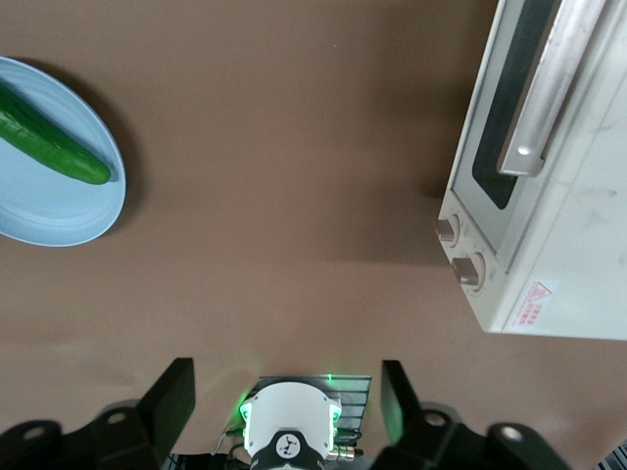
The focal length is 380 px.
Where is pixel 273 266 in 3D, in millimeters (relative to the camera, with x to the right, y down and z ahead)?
(-63, 45, 542)

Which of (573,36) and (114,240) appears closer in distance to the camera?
(573,36)

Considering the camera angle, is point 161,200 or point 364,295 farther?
point 364,295

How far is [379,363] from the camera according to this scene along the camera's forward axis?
2.163 feet

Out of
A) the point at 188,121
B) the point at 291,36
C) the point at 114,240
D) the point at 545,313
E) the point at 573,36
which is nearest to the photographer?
the point at 573,36

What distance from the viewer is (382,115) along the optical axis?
429 mm

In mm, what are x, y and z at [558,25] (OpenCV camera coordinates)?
(140, -122, 217)

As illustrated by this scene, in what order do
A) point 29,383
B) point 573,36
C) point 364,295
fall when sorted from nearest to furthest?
point 573,36, point 364,295, point 29,383

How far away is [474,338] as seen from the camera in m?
0.630

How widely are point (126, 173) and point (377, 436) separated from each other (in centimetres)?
69.4

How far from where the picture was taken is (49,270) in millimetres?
537

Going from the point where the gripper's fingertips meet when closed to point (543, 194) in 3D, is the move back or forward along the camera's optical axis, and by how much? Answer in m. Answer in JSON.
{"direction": "forward", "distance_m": 0.106}

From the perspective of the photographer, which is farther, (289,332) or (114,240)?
(289,332)

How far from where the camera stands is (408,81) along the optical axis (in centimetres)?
40.9

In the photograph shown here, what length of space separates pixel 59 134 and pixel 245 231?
0.236 metres

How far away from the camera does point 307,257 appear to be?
533 mm

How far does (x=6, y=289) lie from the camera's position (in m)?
0.553

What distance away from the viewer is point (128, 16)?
1.218 feet

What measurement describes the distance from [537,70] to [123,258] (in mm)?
522

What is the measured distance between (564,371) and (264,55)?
0.729 metres

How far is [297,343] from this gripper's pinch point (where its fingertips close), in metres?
0.490

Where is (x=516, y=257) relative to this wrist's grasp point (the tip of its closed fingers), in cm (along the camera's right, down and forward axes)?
(16.3, -3.7, 13.5)

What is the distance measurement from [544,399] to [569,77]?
704 mm

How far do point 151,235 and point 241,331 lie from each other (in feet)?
0.692

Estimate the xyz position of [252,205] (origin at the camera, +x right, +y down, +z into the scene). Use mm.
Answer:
(-85, -39, 488)

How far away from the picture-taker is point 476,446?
96 mm

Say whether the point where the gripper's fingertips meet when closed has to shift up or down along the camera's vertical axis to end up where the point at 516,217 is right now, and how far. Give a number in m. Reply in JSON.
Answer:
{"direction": "up", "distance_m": 0.067}
